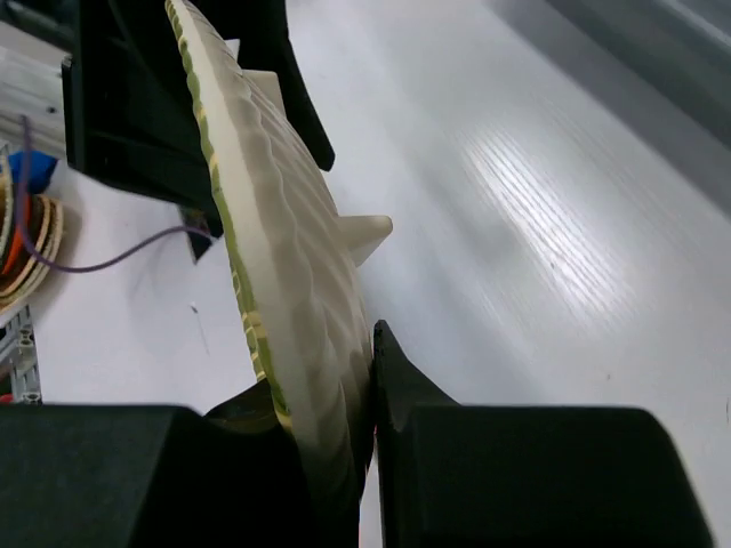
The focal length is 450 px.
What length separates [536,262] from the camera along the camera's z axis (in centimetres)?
37.6

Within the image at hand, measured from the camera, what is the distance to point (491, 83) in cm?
42.7

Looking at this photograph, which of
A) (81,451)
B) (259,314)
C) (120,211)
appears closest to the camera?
(81,451)

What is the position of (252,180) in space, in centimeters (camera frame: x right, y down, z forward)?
(-2.4, -1.8, 8.8)

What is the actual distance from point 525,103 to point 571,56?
5.4 cm

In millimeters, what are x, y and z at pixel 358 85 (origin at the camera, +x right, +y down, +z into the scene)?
(-20, -212, 509)

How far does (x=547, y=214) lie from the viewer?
14.88 inches

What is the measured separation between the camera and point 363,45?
1.696 feet

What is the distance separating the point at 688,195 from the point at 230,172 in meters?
0.357

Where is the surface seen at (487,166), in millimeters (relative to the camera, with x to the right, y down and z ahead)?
(103, -97, 414)

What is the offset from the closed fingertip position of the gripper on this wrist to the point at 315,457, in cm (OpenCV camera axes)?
(-0.5, 1.5, -6.8)

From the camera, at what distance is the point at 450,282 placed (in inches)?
16.13

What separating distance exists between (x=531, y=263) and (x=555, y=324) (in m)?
0.055

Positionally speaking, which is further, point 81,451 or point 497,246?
point 497,246

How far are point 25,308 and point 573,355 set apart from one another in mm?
889

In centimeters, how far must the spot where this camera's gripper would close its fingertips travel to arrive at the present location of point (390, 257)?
30.0

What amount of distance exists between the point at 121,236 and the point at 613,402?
0.683 m

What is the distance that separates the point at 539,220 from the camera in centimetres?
38.0

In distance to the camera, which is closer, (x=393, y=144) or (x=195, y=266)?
(x=393, y=144)

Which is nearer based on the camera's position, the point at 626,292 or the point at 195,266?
the point at 626,292

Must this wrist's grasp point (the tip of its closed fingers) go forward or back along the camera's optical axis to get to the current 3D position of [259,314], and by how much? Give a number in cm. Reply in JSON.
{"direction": "back", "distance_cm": 6.8}

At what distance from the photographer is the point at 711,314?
12.18 inches

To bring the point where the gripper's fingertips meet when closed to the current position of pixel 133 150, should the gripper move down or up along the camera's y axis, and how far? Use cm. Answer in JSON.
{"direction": "up", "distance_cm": 7.4}

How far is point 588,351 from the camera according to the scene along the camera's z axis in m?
0.343

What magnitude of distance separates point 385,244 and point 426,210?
0.053 metres

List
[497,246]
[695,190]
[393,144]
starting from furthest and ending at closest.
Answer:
[393,144]
[497,246]
[695,190]

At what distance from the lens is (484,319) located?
388 millimetres
